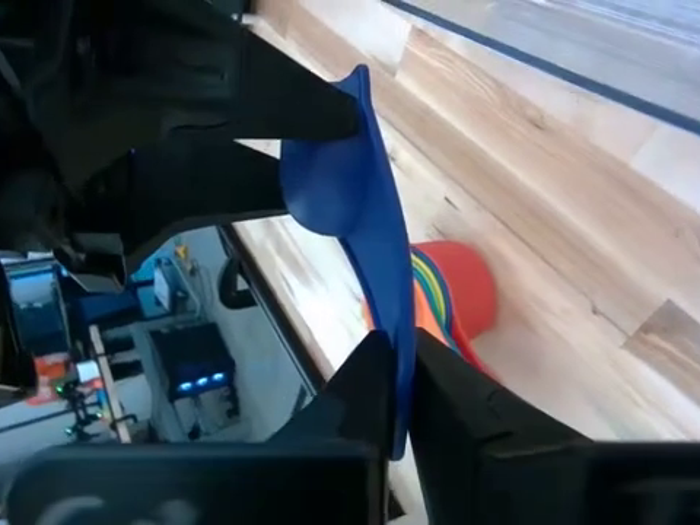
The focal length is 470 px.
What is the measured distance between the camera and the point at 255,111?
0.120 metres

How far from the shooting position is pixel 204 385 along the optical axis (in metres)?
3.317

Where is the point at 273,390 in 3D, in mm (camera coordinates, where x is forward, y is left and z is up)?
(2861, 465, -776)

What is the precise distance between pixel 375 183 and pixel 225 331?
347.3cm

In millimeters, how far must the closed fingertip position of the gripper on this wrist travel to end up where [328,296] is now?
437

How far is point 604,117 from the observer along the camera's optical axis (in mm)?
261

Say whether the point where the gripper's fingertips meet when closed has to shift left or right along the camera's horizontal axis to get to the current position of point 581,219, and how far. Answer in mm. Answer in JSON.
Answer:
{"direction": "right", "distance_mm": 128}

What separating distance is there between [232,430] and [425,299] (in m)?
3.419

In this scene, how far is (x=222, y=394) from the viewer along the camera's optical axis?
11.358 ft

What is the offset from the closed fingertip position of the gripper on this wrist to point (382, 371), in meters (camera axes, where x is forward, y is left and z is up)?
(-0.028, 0.005, 0.001)

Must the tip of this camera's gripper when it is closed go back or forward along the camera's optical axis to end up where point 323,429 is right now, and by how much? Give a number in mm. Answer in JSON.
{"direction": "back", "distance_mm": 48}

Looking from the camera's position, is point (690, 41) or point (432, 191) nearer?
point (690, 41)

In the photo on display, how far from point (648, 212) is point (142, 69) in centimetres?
25.1

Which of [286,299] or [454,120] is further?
[286,299]

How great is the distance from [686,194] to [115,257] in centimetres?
26.6

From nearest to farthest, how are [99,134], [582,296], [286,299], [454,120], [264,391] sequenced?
[99,134] < [582,296] < [454,120] < [286,299] < [264,391]

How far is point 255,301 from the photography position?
698 millimetres

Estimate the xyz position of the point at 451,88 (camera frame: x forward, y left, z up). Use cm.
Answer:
(34.8, -7.5, 12.8)

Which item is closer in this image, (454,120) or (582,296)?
(582,296)

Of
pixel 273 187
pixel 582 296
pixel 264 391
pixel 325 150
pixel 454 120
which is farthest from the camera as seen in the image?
pixel 264 391

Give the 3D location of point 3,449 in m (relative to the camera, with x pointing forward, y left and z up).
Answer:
(3.291, 2.446, -1.324)

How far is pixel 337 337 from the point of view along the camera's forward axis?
0.543 metres

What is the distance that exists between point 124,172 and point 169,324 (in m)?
3.793

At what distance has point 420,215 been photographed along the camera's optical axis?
397 millimetres

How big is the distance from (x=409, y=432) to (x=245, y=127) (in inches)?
3.34

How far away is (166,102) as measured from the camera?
11.0 cm

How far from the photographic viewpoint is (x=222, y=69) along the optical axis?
119mm
